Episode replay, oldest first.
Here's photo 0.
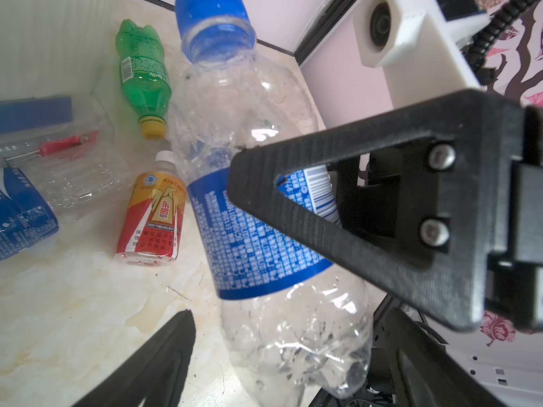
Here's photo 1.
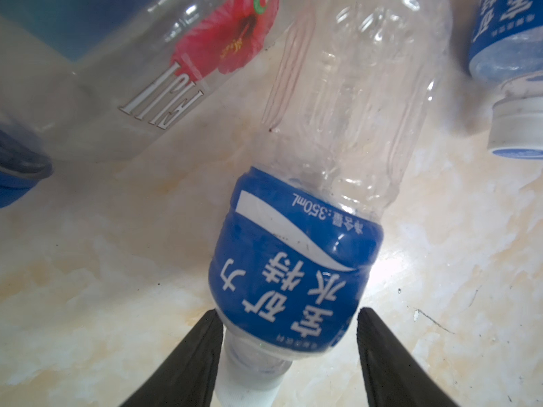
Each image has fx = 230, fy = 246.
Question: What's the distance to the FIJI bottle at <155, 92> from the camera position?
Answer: 8.2cm from the camera.

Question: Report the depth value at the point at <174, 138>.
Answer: Looks like 12.3cm.

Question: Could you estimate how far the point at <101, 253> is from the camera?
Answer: It's about 12.9cm away.

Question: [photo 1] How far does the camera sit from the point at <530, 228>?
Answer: Roughly 14.3cm from the viewpoint.

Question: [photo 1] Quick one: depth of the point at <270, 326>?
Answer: It's about 7.6cm away.

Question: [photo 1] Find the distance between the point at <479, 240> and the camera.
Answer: Estimated at 14.1cm.

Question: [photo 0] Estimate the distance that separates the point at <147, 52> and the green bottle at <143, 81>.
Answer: Just about 4.7cm.

